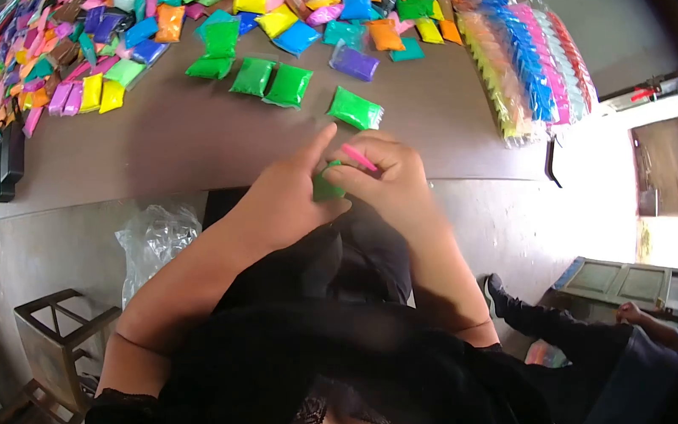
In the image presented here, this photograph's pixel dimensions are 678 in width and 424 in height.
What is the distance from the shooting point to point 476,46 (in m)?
0.394

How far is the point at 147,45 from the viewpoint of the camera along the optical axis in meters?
0.269

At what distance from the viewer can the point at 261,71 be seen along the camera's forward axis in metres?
0.315

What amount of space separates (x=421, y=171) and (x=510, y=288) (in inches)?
58.86

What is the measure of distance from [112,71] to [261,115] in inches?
11.00

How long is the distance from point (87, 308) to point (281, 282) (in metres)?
1.235

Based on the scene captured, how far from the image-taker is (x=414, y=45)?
0.374 metres

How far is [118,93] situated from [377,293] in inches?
19.46

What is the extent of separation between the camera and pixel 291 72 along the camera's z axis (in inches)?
12.84

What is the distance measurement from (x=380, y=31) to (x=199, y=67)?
276 mm

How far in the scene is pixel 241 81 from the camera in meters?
0.310

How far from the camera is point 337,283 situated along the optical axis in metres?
0.310

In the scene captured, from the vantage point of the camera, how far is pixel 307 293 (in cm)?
28.6

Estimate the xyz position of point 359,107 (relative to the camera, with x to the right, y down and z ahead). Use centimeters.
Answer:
(3.1, -14.5, 34.6)

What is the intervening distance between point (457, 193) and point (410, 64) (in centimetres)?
89.6

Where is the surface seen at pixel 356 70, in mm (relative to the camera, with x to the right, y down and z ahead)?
(30, -210, 348)

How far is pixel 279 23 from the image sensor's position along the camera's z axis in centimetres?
32.0

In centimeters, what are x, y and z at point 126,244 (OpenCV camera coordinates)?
(-52.9, 8.0, 49.2)
